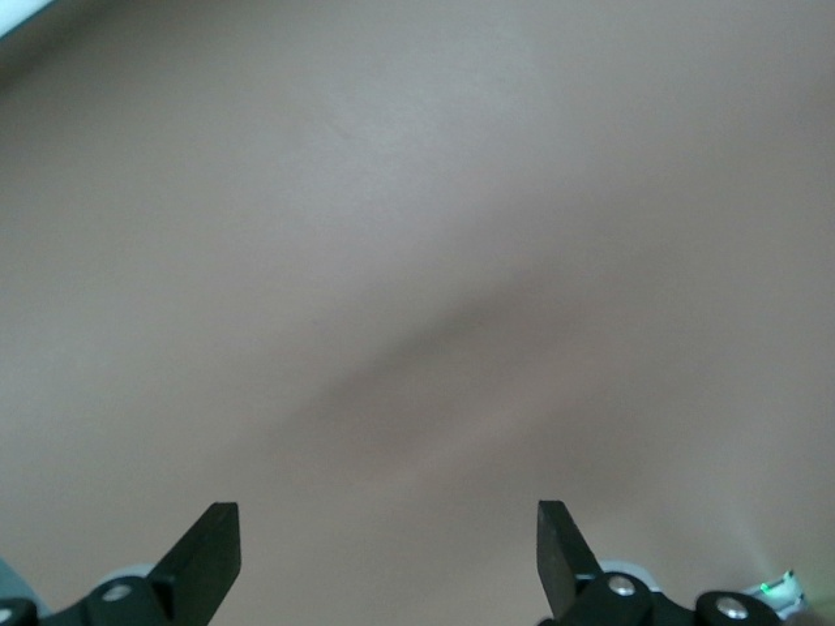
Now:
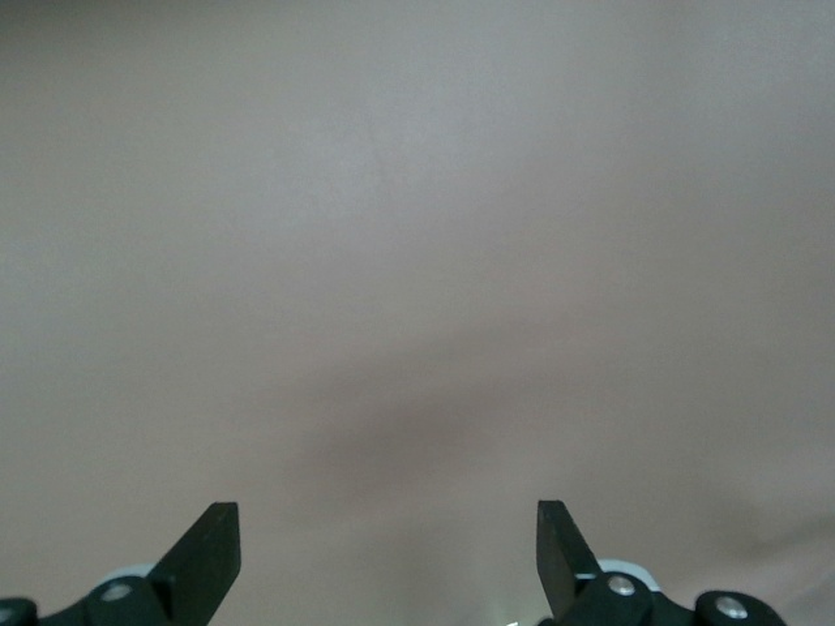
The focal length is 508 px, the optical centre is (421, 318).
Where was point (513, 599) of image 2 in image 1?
[794, 540]
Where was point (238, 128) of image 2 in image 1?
[391, 104]
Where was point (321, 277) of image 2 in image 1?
[520, 247]
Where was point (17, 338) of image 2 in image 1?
[213, 401]
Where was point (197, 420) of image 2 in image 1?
[419, 438]
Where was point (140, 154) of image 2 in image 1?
[290, 166]
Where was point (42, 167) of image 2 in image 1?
[191, 211]
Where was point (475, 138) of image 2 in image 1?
[665, 35]
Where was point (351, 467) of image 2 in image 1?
[593, 445]
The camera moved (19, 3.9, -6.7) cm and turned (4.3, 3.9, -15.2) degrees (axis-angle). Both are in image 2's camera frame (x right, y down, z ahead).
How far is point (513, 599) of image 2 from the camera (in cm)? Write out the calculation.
In image 1: (794, 540)
Lens distortion: small
Without the rotation = (794, 540) rotated by (-4.3, -3.9, 15.2) degrees = (683, 663)
Parallax in x = 683 − 513 = 170 px
Pixels from centre = 683 − 421 = 262 px
Depth = (focal length × move right − pixels from centre × move ahead) ÷ parallax = (508 × 19 − 262 × (-6.7)) ÷ 170 = (9652 − (-1755.4)) ÷ 170 = 11407.4 ÷ 170 = 67.1 cm
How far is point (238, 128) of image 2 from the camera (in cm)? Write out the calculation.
In image 1: (391, 104)
Lens distortion: small
Without the rotation = (391, 104) rotated by (-4.3, -3.9, 15.2) degrees = (409, 142)
Parallax in x = 409 − 238 = 171 px
Pixels from centre = 409 − 421 = -12 px
Depth = (focal length × move right − pixels from centre × move ahead) ÷ parallax = (508 × 19 − (-12) × (-6.7)) ÷ 171 = (9652 − 80.4) ÷ 171 = 9571.6 ÷ 171 = 56.0 cm
